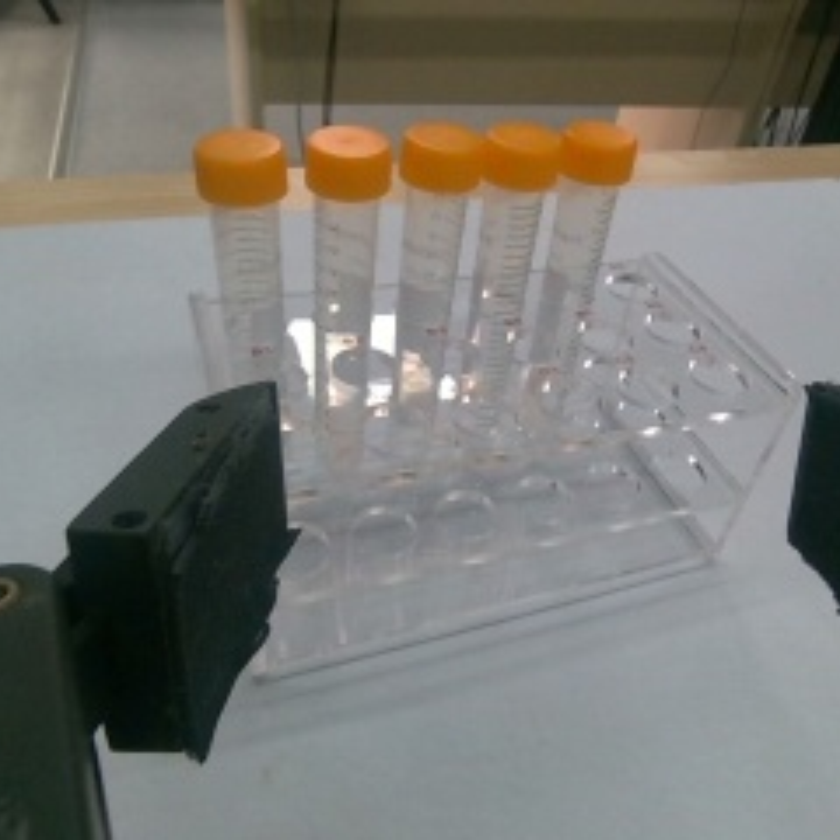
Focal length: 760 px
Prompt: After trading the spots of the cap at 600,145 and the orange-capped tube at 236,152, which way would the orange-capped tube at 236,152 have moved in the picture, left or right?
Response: right

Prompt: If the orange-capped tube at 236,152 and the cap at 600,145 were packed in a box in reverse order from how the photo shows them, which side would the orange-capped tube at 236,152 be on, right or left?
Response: right

